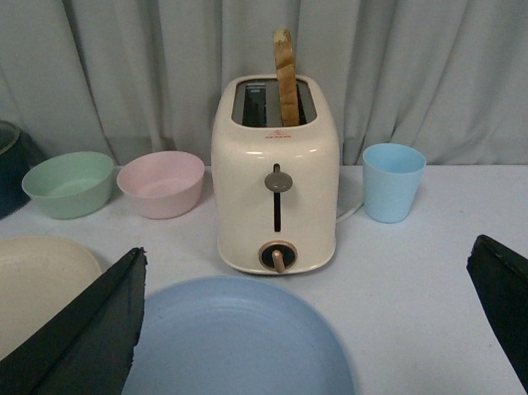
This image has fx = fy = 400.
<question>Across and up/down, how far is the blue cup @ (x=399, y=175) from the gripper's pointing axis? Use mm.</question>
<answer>right by 152 mm, down by 173 mm</answer>
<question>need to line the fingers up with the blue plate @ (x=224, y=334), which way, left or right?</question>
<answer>left</answer>
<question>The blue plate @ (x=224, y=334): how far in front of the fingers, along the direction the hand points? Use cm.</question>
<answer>15.8 cm</answer>
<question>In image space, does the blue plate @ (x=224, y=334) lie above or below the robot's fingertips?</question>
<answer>below</answer>
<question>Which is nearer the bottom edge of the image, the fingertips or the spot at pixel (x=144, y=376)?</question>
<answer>the spot at pixel (x=144, y=376)</answer>
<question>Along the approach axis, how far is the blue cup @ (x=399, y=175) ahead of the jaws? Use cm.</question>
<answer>31.0 cm</answer>
